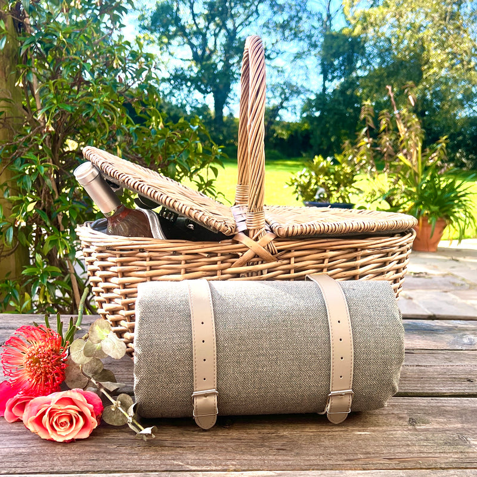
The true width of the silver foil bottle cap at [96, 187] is 0.028 metres.
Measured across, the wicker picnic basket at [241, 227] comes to 0.419 metres.
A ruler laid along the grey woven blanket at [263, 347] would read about 0.294 metres.
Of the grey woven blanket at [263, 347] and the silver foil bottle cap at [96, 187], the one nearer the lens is the grey woven blanket.
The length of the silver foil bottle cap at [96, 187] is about 0.073 metres.
